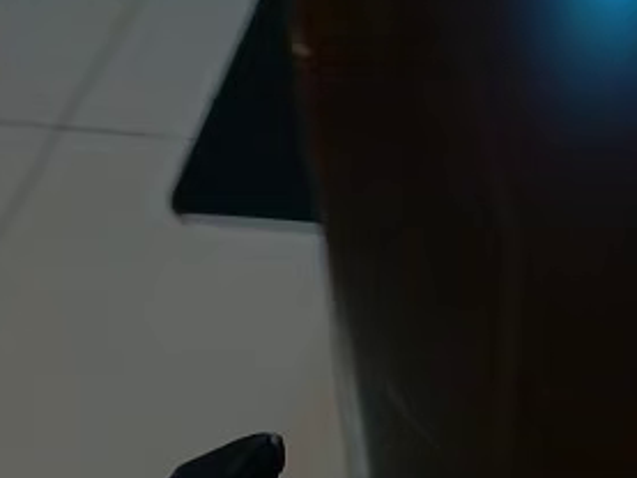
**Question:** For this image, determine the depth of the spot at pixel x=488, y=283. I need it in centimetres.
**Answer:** 20.3 cm.

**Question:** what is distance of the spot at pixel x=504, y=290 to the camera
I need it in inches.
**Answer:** 7.9 in.

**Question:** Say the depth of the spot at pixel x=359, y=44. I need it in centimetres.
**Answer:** 27.2 cm.

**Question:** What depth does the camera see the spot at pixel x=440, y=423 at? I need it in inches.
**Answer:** 7.1 in.

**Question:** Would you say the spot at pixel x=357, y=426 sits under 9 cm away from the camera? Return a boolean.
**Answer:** False

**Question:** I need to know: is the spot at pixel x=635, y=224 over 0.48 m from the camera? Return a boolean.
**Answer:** False

